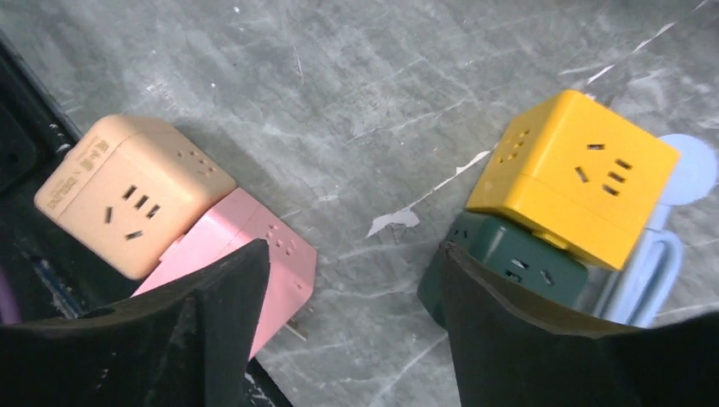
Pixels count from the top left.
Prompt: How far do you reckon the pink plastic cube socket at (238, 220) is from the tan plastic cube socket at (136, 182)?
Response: 1.8 inches

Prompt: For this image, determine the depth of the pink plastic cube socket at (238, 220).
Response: 6.5 inches

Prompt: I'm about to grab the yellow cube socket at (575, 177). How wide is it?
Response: 3.0 inches

